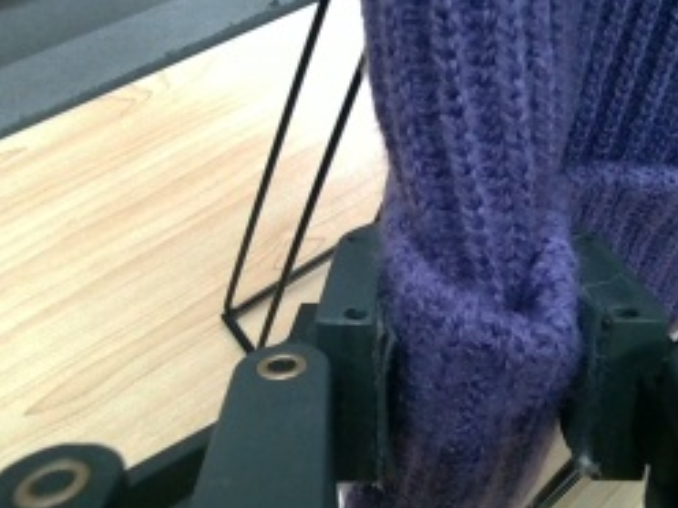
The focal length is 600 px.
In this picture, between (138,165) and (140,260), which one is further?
(138,165)

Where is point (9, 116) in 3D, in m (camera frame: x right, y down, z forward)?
(-0.670, -0.285, 1.287)

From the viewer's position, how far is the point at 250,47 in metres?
0.421

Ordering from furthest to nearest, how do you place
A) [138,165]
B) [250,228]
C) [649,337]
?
[138,165] → [250,228] → [649,337]

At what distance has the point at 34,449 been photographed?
0.268 m

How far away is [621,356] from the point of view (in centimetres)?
6.6

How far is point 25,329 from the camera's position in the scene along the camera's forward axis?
302 millimetres

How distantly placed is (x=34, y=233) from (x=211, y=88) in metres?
0.140

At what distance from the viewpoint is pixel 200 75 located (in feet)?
1.335

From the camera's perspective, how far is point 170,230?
33.1 cm

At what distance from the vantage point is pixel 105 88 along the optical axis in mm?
1325

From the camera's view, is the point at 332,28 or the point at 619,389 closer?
the point at 619,389

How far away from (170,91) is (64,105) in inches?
40.65

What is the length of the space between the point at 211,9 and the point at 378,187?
4.283ft

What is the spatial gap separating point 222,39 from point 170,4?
8.41 inches

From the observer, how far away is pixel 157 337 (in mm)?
294

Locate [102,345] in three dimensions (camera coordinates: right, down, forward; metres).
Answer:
(-0.110, 0.043, 0.294)

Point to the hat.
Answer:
[646, 75]
